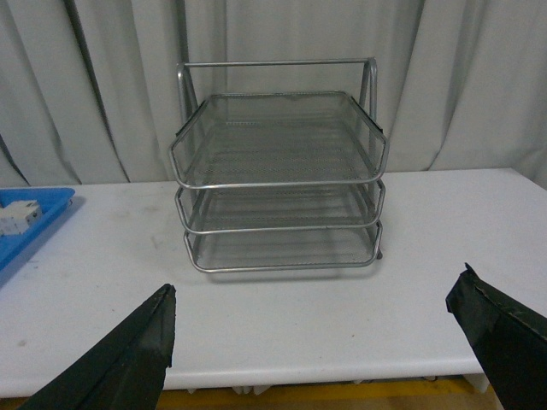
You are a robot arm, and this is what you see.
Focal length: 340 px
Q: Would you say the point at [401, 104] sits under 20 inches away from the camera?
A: No
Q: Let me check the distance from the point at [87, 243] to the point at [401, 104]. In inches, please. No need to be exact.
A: 25 inches
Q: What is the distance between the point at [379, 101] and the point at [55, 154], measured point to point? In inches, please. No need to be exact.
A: 27 inches
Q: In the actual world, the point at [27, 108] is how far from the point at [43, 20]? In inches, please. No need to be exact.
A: 7 inches
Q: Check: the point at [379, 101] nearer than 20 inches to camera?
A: No
